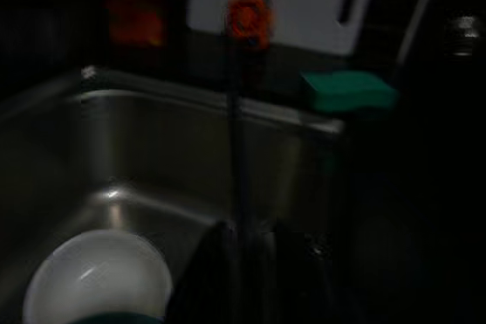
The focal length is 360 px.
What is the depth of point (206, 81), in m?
0.521
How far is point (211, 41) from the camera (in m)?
0.651
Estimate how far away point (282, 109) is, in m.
0.486
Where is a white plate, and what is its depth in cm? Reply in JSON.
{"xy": [99, 272], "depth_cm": 43.2}
